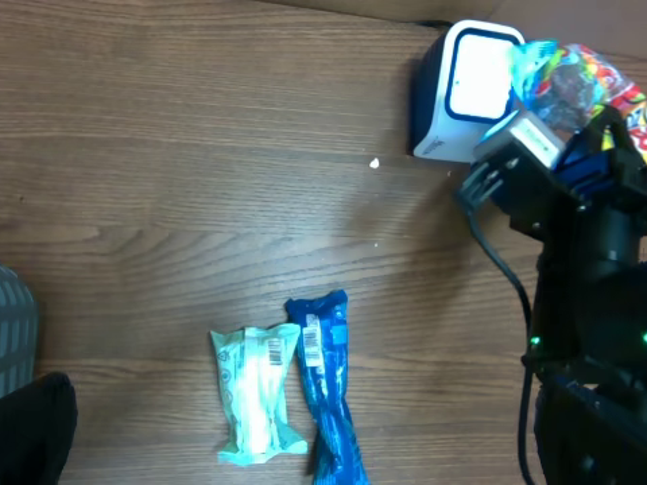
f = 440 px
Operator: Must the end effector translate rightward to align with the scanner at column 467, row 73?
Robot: Yep
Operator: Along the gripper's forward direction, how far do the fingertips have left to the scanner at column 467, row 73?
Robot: Roughly 38.8 cm
